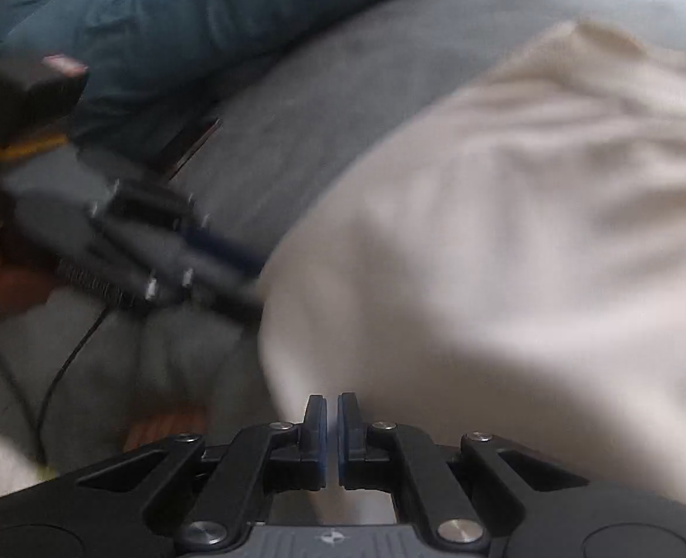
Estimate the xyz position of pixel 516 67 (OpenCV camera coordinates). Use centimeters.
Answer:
(10.3, -12.8, 22.8)

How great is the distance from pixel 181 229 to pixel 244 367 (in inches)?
3.76

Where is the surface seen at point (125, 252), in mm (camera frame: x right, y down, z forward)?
(-103, -14, 193)

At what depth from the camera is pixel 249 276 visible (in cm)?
26.4

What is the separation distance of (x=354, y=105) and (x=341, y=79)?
0.080 meters

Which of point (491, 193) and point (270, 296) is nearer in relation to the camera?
point (491, 193)

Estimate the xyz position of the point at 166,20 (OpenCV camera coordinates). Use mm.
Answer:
(-214, -325, 447)

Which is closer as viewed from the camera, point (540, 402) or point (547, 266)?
point (540, 402)

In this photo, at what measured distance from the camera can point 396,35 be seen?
1.385ft

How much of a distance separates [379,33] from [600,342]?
453mm

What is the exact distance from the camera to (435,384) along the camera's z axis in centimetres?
14.0

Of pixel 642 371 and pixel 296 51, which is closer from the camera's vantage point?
pixel 642 371

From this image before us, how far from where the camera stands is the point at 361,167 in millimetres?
229

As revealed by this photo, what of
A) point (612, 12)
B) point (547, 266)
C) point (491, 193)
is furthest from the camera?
point (612, 12)

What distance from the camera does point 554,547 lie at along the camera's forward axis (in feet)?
0.163

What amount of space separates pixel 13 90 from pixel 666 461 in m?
0.276

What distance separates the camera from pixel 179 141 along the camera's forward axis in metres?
0.517

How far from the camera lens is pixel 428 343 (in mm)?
146

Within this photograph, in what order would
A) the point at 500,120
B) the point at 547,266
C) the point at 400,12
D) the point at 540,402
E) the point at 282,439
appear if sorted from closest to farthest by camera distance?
the point at 282,439 < the point at 540,402 < the point at 547,266 < the point at 500,120 < the point at 400,12

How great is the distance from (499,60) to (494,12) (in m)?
0.134

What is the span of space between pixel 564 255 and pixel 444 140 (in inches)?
3.90

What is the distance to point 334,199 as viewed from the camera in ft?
0.723

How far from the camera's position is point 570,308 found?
13.0cm
